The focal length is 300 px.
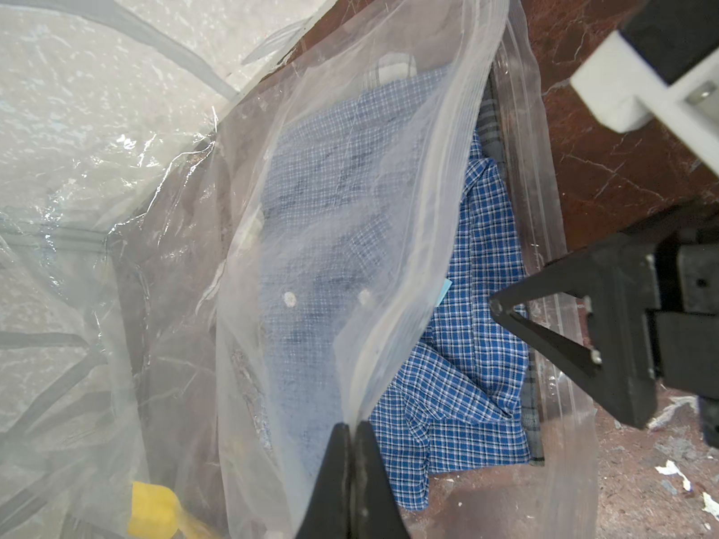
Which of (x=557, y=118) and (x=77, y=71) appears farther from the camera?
(x=77, y=71)

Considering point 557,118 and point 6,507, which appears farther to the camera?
point 6,507

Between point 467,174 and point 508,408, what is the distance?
0.152 meters

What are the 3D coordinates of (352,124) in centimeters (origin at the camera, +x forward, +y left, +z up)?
(27.3, 0.6, 12.4)

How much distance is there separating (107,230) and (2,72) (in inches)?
11.33

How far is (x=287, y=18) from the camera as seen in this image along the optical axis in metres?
0.354

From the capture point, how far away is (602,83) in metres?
0.121

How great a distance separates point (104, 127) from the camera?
0.389 metres

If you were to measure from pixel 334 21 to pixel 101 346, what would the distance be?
1.943 ft

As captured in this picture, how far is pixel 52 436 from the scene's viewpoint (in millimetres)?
431

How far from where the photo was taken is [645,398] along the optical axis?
11.8cm

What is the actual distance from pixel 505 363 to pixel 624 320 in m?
0.094

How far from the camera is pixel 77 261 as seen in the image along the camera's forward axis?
531 millimetres

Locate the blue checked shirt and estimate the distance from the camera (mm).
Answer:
(463, 373), 212 mm

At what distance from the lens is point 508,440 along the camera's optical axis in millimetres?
202

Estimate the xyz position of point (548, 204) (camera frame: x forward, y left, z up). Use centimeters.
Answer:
(22.2, -13.9, 4.5)

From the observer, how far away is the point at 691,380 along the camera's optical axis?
10.0cm

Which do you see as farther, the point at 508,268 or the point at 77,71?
the point at 77,71
